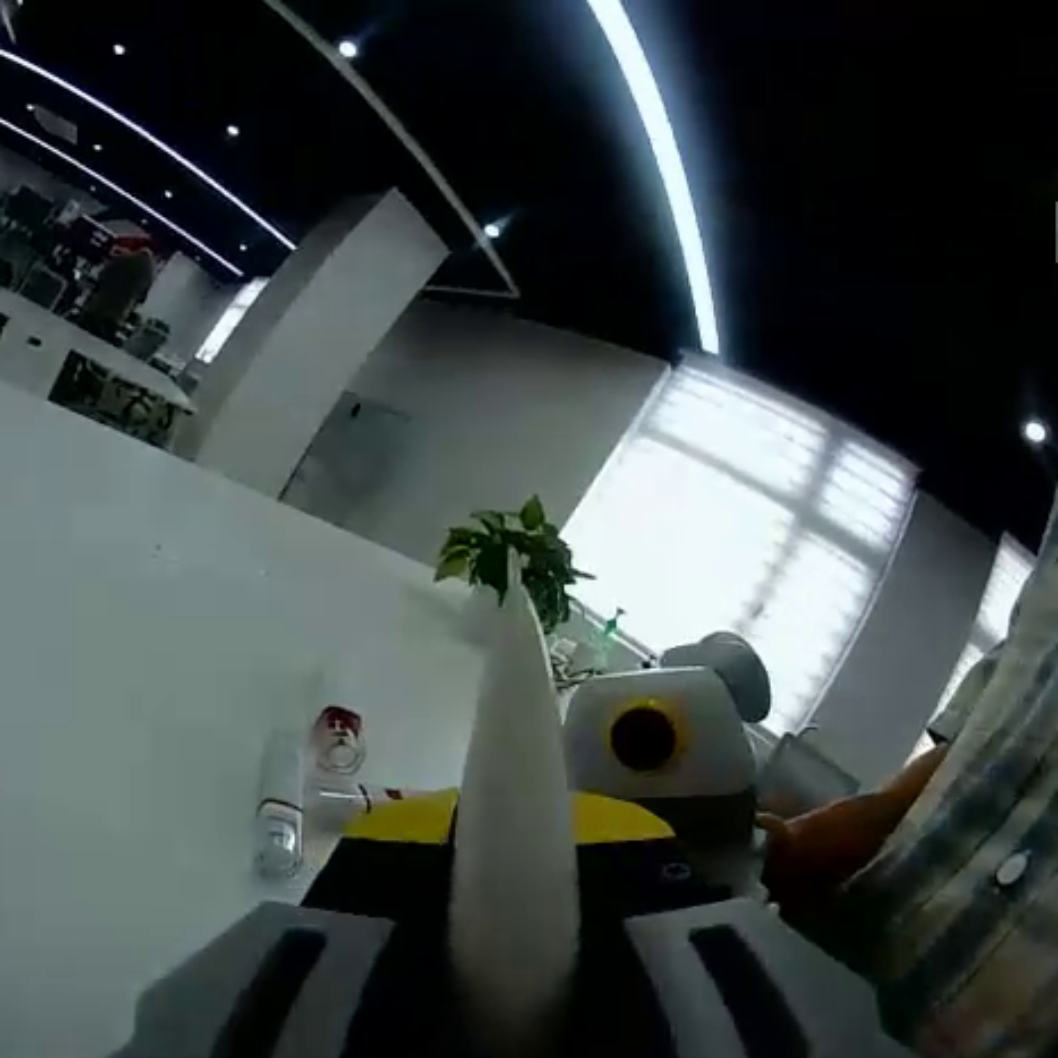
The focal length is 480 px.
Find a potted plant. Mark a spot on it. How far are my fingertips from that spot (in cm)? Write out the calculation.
Where the fingertips would meet: pixel (488, 757), depth ≈ 12.4 cm
Potted plant: pixel (479, 549), depth ≈ 123.2 cm
Ahead = object depth - fingertip depth = 123.2 - 12.4 = 110.8 cm
Right of the fingertips ≈ -4.7 cm
Down from the fingertips ≈ -11.0 cm
Distance = √(ahead² + right² + down²) = √(110.8² + (-4.7)² + (-11.0)²) = 111.4 cm
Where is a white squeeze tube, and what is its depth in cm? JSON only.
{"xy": [513, 873], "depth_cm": 6.8}
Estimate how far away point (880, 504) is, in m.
2.115
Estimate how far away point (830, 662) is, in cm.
207.6
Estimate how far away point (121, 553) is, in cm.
42.0
